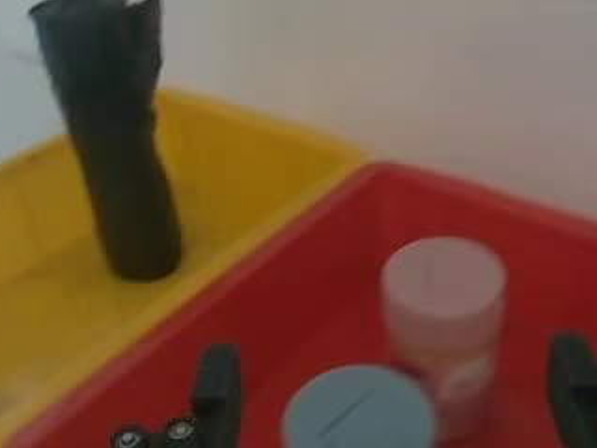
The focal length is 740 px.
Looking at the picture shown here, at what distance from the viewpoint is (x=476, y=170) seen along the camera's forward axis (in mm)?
433

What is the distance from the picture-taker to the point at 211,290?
0.355 m

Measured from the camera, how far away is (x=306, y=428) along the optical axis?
0.253 m

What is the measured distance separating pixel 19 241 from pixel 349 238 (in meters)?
0.215

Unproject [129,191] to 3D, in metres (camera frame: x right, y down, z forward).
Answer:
(-0.097, -0.019, 0.435)

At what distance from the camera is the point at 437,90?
421mm

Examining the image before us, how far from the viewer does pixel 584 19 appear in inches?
13.37

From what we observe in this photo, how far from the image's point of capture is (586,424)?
145mm

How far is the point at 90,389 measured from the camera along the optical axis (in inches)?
12.09

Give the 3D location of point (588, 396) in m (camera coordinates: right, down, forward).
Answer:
(0.061, 0.036, 0.150)

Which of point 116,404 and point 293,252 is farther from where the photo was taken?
point 293,252

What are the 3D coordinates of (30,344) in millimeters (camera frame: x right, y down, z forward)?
(-152, 68, 434)

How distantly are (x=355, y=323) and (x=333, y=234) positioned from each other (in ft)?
0.178

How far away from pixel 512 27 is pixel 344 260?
156mm

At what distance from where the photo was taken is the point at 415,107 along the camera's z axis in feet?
1.440

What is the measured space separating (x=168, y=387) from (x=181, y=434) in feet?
0.638

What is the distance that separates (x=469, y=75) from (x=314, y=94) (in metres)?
0.124

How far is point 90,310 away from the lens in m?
0.454

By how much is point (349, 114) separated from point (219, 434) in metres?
0.350
